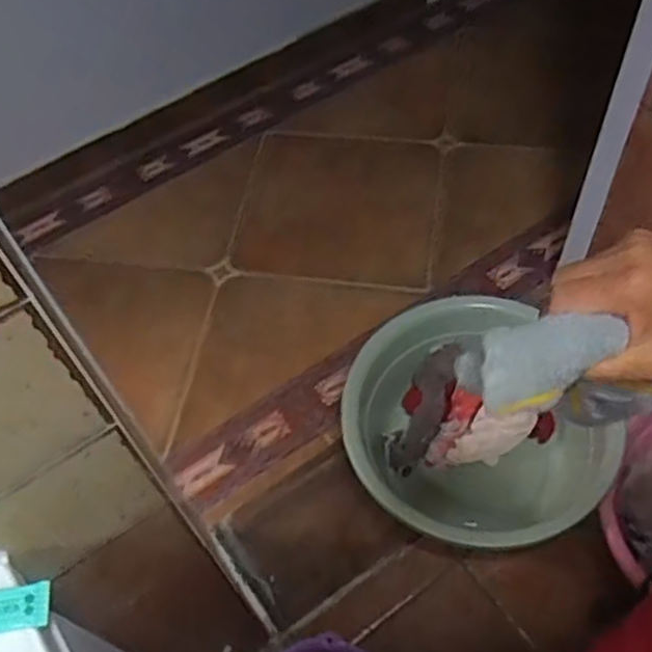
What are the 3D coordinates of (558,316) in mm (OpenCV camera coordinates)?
(146, -6, 462)

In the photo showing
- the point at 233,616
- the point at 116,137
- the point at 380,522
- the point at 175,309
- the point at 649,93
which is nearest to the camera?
the point at 649,93

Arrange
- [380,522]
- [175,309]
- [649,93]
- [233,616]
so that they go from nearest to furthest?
[649,93], [233,616], [380,522], [175,309]

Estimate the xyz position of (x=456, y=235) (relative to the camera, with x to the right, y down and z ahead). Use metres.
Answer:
(0.313, -0.218, 1.764)

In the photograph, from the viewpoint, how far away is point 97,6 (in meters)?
1.760

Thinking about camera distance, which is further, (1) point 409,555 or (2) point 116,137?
(2) point 116,137

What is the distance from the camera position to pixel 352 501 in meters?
1.372

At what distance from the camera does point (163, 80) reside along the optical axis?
75.27 inches

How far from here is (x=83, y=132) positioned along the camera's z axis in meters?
1.866

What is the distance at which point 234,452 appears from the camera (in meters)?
1.467

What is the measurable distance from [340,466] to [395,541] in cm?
17.1

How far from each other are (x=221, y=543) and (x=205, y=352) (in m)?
0.417

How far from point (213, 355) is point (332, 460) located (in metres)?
0.362

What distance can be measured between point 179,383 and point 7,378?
1106 millimetres

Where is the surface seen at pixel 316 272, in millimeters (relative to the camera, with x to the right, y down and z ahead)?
(-23, -126, 1738)

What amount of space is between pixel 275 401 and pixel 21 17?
1076mm

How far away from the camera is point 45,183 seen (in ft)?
6.167

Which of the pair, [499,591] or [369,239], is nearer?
[499,591]

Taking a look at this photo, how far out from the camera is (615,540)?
45.27 inches

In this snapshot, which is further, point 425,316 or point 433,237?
point 433,237

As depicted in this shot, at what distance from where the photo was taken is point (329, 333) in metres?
1.632

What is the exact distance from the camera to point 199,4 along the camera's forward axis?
191.1 centimetres

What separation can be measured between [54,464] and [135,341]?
107.0 centimetres
